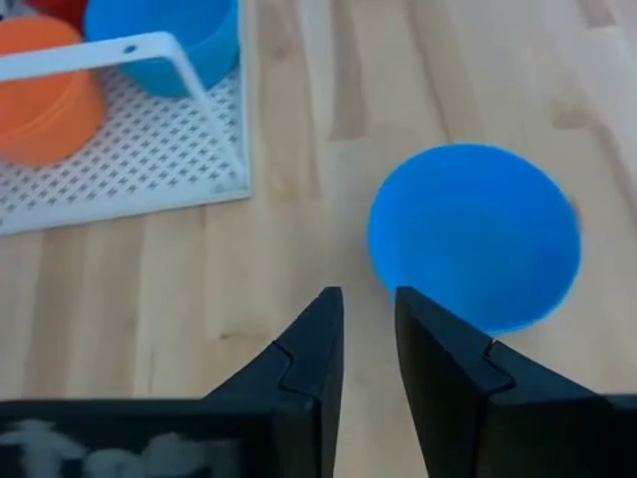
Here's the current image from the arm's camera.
- distance from camera to the bowl at column 473, row 239: 28.9 cm
- the bowl at column 473, row 239 ↔ the point at column 285, row 57 distance: 22.4 cm
- the point at column 343, row 450 distance from lens: 24.9 cm
- the point at column 222, row 205 camera range: 32.4 cm
- true distance the point at column 343, row 450 to the point at column 223, row 292: 12.6 cm
- depth at the point at column 223, row 292: 29.6 cm
- range to the point at column 305, row 263: 29.8 cm
